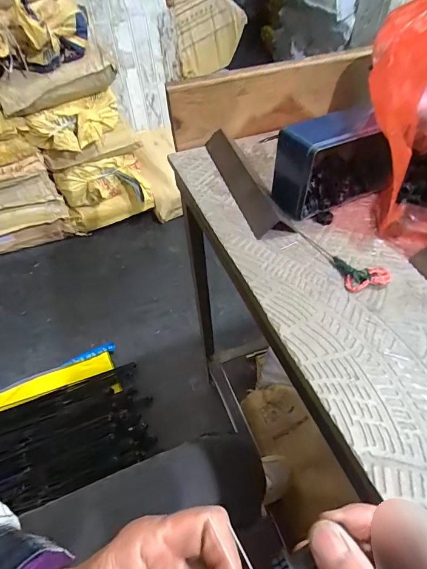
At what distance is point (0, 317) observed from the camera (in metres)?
1.429

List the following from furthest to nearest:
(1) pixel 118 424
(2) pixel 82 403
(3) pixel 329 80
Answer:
1. (2) pixel 82 403
2. (1) pixel 118 424
3. (3) pixel 329 80

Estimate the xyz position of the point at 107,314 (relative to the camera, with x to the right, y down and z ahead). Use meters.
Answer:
(-0.411, 0.116, 1.343)

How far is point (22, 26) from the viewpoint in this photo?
1.145 metres

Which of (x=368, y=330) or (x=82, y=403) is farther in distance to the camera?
(x=82, y=403)

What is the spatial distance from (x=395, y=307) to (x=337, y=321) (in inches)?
2.47

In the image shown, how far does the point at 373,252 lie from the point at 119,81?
2.105m

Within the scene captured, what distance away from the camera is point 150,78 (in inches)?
79.26

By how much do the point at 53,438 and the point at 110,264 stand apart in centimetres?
83.3

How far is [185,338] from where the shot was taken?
1.260 meters

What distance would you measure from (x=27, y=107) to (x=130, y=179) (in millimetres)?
478

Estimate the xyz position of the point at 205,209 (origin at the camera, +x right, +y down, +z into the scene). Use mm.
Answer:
(-11, -97, 450)

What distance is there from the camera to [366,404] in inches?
10.86

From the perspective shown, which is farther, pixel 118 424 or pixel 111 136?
pixel 111 136

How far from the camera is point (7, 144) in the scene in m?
1.434

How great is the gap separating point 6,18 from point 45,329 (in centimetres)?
110.6

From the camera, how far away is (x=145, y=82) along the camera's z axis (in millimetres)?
2028

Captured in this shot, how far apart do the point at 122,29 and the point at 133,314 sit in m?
1.439

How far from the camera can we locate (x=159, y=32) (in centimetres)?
177.5

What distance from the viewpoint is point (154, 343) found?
1271mm

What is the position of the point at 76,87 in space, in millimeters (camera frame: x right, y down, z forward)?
(-544, -783, 1377)

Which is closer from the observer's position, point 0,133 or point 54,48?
point 54,48

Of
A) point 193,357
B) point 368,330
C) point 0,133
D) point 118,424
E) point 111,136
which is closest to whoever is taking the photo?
point 368,330
